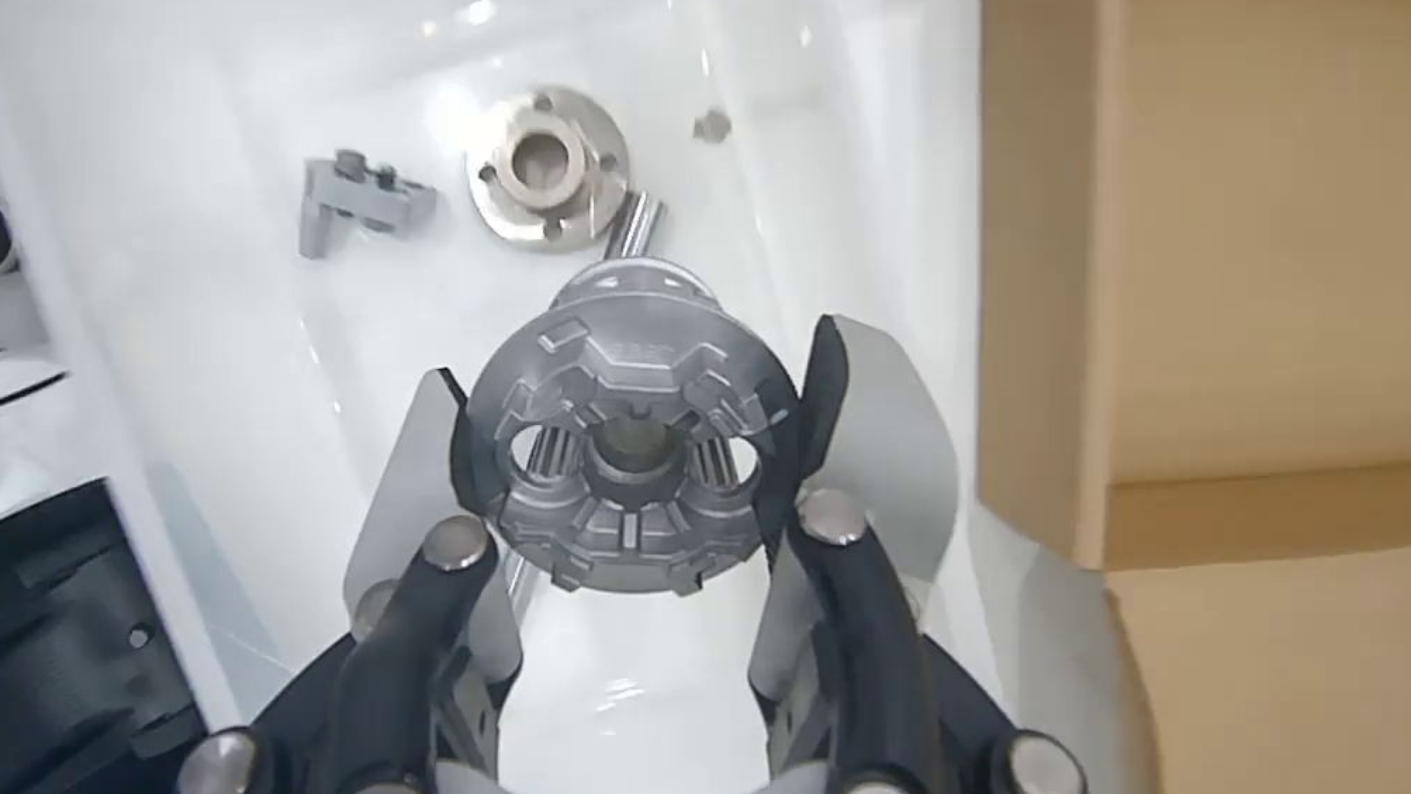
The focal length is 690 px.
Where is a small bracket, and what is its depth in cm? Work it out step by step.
Location: (360, 202)
Edge pixels: (299, 213), (412, 181)
Size in the image = sqrt((412 - 299)^2 + (213 - 181)^2) = 117 px
Real size: about 4.0 cm
Distance from the camera = focal length * real size / size in the image = 690 * 4.0 / 117 = 23.6 cm
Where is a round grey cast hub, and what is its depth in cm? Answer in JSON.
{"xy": [629, 442], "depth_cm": 12.2}
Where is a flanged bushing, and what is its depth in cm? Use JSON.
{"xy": [550, 169], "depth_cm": 23.7}
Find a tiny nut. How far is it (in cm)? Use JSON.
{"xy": [706, 128], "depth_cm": 24.5}
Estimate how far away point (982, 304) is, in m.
0.245
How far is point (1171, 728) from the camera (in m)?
0.192
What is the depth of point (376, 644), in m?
0.075
